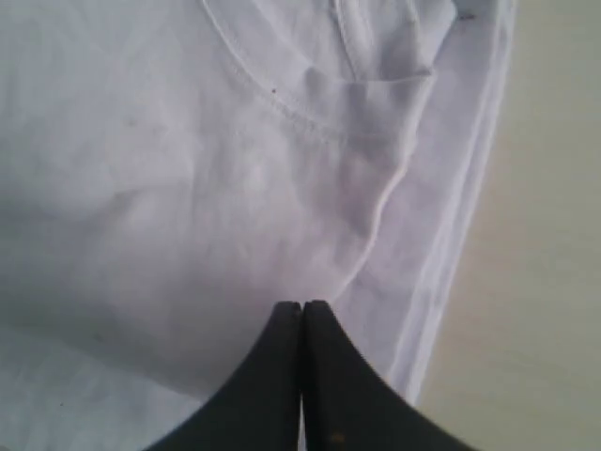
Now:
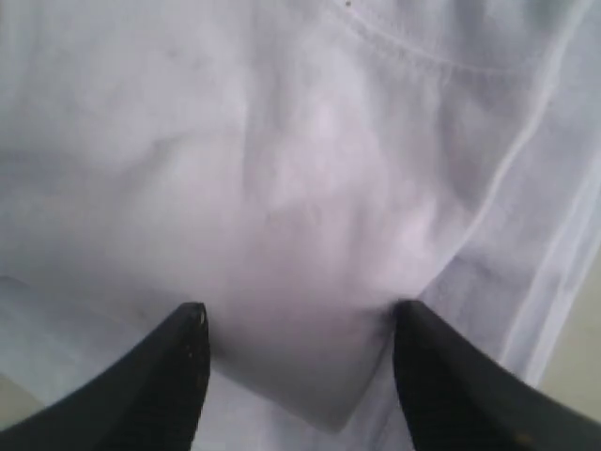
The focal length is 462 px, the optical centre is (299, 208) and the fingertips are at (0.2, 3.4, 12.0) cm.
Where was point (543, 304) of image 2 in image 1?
[420, 319]
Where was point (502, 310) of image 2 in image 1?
[392, 323]
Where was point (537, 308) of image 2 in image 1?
[417, 321]
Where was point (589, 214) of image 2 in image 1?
[446, 248]
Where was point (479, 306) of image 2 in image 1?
[377, 322]
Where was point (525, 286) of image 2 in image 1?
[407, 302]
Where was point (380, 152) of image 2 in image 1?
[298, 199]
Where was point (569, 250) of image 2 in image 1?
[435, 274]
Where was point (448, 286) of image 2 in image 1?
[353, 306]
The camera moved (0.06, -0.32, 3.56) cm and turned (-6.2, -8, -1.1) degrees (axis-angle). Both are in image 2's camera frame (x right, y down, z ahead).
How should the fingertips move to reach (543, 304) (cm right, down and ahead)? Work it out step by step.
In image 1: (420, 319)
Lens distortion: small
Without the rotation = (420, 319) rotated by (6.2, 8, 1.1) degrees = (487, 274)
Parallax in x = 487 - 543 = -56 px
Pixels from centre = 487 - 299 = 188 px
Depth = (focal length * move right - pixels from centre * move ahead) / parallax = (462 * 0.06 - 188 * 3.56) / (-56) = (27.72 - 669.28) / (-56) = -641.56 / (-56) = 11.5 cm
Right of the camera = (x - centre x) * depth / focal length = (543 - 299) * 11.5 / 462 = 6.1 cm
Down from the camera = (y - centre y) * depth / focal length = (304 - 208) * 11.5 / 462 = 2.4 cm
From the fingertips = (right, down, depth) - fingertips = (6.1, 2.4, 11.5) - (0.2, 3.4, 12.0) = (5.9, -1.0, -0.5) cm
Is that point where the fingertips would close? no
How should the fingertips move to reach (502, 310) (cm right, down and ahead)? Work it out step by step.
In image 1: (392, 323)
Lens distortion: small
Without the rotation = (392, 323) rotated by (6.2, 8, 1.1) degrees = (457, 277)
Parallax in x = 457 - 502 = -45 px
Pixels from centre = 457 - 299 = 158 px
Depth = (focal length * move right - pixels from centre * move ahead) / parallax = (462 * 0.06 - 158 * 3.56) / (-45) = (27.72 - 562.48) / (-45) = -534.76 / (-45) = 11.9 cm
Right of the camera = (x - centre x) * depth / focal length = (502 - 299) * 11.9 / 462 = 5.2 cm
Down from the camera = (y - centre y) * depth / focal length = (310 - 208) * 11.9 / 462 = 2.6 cm
From the fingertips = (right, down, depth) - fingertips = (5.2, 2.6, 11.9) - (0.2, 3.4, 12.0) = (5.0, -0.8, -0.1) cm
Is that point where the fingertips would close? no
